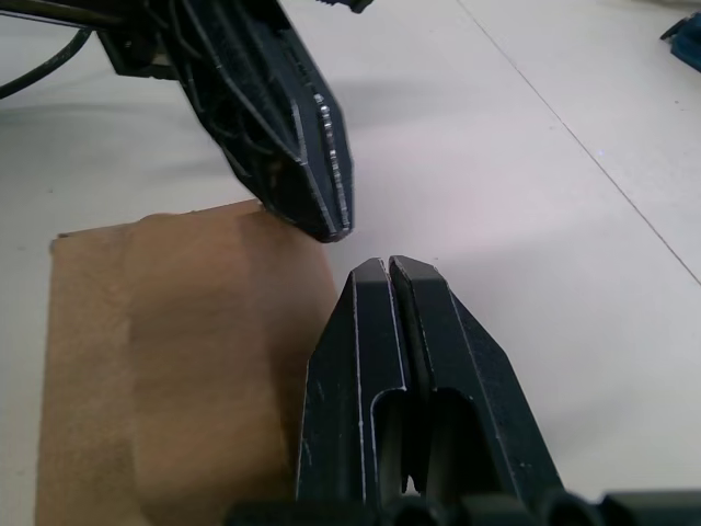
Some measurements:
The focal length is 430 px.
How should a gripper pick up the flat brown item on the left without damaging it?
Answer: Pinch it gently by an edge and lift slowly so it doesn't tear or crease.
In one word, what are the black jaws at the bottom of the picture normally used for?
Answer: Gripping
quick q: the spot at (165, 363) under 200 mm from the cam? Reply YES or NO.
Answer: YES
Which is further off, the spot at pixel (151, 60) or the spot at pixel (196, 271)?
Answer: spot at pixel (151, 60)
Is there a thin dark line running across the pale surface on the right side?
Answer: Yes, a thin dark line runs diagonally across it.
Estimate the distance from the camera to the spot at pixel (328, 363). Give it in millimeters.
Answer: 64
